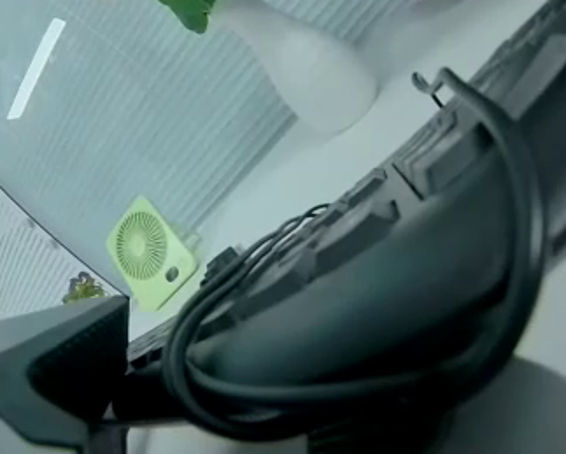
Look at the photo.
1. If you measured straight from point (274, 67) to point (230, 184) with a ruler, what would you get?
Somewhere around 33.9 centimeters.
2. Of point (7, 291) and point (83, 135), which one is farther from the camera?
Point (7, 291) sits farther back.
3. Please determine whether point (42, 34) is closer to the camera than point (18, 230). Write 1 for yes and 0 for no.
1
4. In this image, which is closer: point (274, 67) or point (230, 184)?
It's point (274, 67).
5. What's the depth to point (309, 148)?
Depth: 34.3 centimeters.
